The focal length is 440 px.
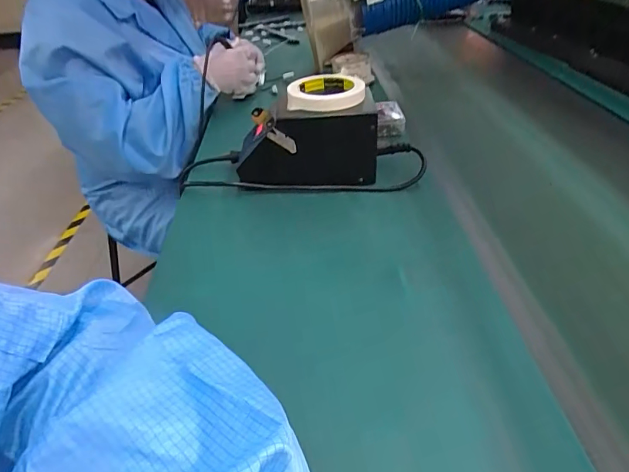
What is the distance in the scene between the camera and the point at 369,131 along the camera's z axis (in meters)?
0.540

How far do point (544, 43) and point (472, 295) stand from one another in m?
1.011

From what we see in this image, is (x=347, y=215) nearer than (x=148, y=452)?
No

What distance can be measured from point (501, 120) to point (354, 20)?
1.236 ft

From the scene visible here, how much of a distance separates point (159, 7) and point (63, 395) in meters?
1.022

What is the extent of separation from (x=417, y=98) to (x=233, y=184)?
0.602 m

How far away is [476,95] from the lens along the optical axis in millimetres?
919

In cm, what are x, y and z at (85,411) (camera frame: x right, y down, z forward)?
(-12.5, 9.6, 24.0)

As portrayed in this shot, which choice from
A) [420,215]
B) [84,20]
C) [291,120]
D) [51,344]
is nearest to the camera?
[51,344]

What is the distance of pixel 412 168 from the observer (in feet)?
1.951

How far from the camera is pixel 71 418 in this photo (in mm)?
237

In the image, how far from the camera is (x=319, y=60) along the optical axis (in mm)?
962

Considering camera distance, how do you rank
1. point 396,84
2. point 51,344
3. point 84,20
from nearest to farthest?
point 51,344 < point 84,20 < point 396,84

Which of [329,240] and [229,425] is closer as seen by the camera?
[229,425]

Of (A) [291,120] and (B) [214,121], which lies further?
(B) [214,121]

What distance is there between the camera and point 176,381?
10.92 inches

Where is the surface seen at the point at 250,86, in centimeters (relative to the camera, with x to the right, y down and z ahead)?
(-13.1, -30.8, 90.0)

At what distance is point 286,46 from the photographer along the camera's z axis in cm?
105.8

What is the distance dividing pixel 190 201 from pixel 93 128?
309mm

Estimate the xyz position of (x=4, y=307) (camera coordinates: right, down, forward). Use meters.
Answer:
(-0.193, 0.045, 0.273)

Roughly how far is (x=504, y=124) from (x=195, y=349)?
71.5 centimetres

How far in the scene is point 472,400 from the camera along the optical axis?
0.404 meters

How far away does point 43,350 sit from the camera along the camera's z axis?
28.3 centimetres
